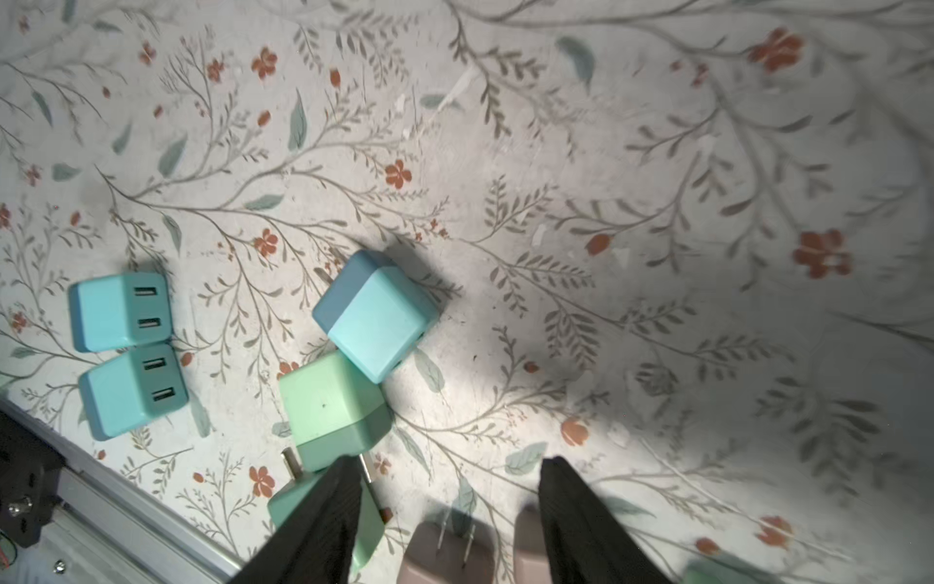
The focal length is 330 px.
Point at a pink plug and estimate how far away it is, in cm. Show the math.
Location: (445, 550)
Opposite edges: (407, 547), (486, 547)
Size in pixels = 486 − 407 = 79 px
Actual size ≈ 4.0 cm
Distance = focal length × actual size / size in pixels = 330 × 4.0 / 79 = 16.7 cm
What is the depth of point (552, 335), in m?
0.153
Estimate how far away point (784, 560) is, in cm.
13.2
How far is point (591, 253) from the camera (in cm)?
14.8
